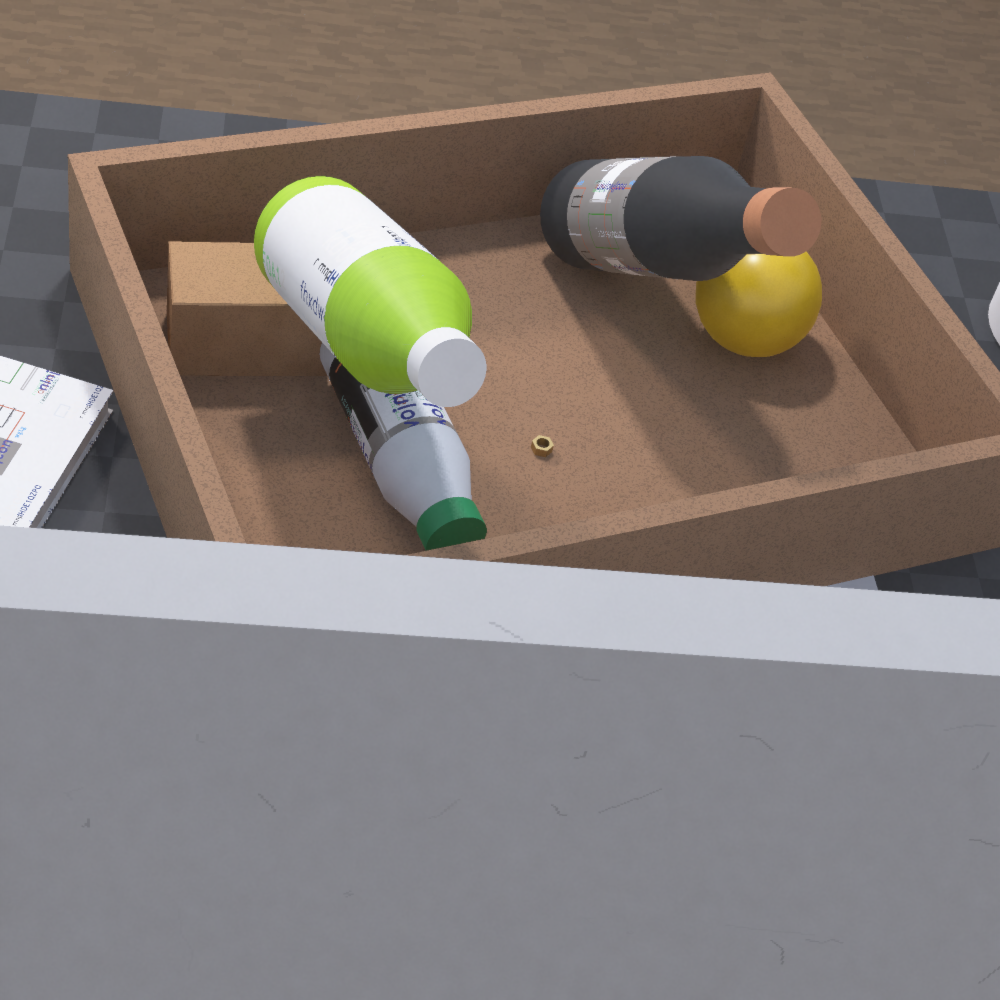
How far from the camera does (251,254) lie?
3.141ft

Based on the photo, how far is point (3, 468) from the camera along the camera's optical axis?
88.8 centimetres

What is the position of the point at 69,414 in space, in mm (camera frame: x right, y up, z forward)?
(-205, 41, 917)

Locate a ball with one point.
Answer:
[761, 304]

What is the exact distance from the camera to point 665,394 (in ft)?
3.299

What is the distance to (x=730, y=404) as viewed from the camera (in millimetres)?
1008

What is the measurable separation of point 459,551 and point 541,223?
294mm

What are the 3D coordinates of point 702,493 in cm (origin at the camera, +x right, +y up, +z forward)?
(10.1, 0.3, 96.1)

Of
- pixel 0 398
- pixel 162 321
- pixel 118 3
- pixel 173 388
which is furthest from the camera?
pixel 118 3

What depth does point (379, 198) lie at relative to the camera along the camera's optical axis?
1.036 meters

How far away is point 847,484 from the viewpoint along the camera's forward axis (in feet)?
2.877

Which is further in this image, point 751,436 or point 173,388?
point 751,436

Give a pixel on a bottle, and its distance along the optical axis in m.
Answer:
(671, 217), 0.907 m

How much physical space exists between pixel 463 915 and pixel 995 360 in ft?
2.322

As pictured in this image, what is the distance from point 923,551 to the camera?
945 millimetres

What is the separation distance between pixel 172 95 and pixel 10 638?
1.854 m

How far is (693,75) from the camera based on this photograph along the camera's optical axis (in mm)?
2313

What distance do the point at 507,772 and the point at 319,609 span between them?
0.200ft

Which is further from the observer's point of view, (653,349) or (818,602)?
(653,349)
